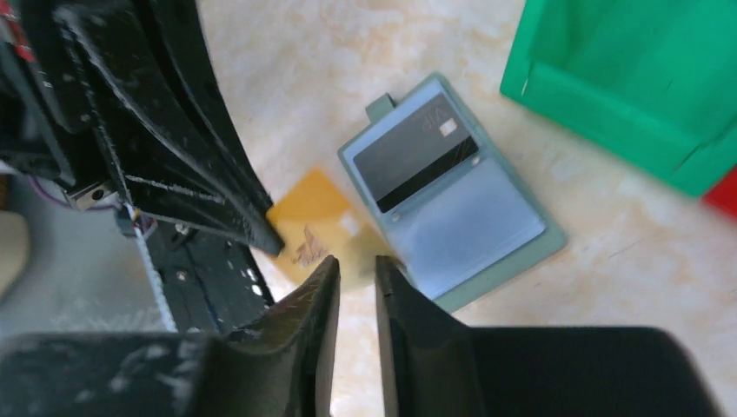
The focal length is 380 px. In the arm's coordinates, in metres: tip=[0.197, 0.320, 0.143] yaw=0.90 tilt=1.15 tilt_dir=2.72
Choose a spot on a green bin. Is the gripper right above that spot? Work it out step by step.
Green bin: at (622, 64)
Going straight down, the gripper lands at: (447, 275)
Error right in the image ≈ 0.116 m
Error up in the image ≈ 0.127 m
Image right, in the arm's axes = (cos(yaw), sin(yaw)) = (cos(0.90), sin(0.90)) = (0.622, 0.783)
Image up, in the arm's axes = (-sin(yaw), cos(yaw)) = (-0.783, 0.622)
Move = error right × image right + error up × image up = 0.116 × (0.622, 0.783) + 0.127 × (-0.783, 0.622) = (-0.027, 0.170) m
Goal = tip + move = (0.197, 0.320) + (-0.027, 0.170) = (0.170, 0.490) m
Distance to move = √((-0.027)² + 0.170²) = 0.172 m
Lined up (within 0.02 m)? 0.172 ≥ 0.02, so no
